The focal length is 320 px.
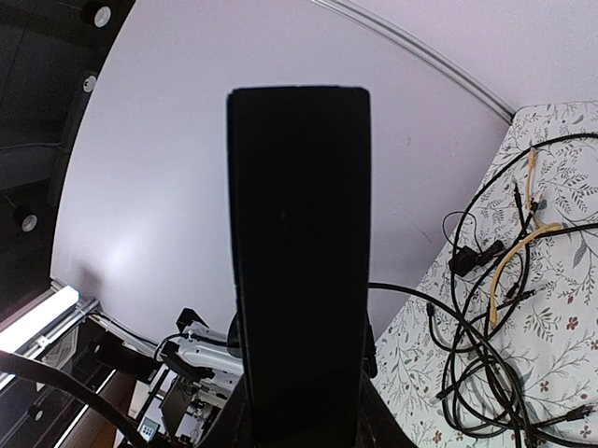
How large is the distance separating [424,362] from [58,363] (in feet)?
14.301

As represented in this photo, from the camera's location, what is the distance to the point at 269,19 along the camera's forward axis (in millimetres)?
593

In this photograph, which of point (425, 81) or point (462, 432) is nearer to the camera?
point (462, 432)

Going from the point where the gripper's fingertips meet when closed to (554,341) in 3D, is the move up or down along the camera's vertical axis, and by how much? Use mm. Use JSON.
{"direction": "down", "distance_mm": 89}

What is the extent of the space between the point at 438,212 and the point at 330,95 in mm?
709

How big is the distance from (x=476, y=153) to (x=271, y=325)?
2.432 feet

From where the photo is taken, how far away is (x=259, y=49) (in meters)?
0.613

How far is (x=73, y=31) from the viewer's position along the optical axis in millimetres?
1705

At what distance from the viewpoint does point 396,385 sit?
54.0 centimetres

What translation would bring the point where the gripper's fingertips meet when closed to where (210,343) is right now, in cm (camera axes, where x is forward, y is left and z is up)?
(33.1, 13.1, -12.1)

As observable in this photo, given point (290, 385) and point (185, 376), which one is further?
point (185, 376)

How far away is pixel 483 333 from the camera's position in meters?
0.378

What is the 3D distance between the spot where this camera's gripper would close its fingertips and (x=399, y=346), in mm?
597

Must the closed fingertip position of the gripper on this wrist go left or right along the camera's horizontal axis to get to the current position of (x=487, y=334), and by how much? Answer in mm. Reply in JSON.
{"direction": "right", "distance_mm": 262}

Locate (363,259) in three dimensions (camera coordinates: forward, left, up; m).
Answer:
(0.065, -0.013, -0.008)

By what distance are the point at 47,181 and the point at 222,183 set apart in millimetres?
2545

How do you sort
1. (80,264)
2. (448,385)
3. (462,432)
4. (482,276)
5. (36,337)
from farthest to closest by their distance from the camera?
(80,264), (36,337), (482,276), (448,385), (462,432)

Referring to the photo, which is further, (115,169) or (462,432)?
(115,169)

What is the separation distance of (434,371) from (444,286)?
0.178 metres

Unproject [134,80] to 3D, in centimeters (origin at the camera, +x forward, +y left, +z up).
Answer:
(63.6, 39.7, 33.7)

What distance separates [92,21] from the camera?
1456 mm

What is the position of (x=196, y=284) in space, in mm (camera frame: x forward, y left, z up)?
(766, 262, -156)

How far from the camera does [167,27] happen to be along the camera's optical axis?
60.0cm

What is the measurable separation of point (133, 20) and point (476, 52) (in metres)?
0.771

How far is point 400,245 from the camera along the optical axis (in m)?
0.718

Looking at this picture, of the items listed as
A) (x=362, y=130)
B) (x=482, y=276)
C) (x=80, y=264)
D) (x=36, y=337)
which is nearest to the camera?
(x=362, y=130)

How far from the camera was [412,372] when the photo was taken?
520 mm
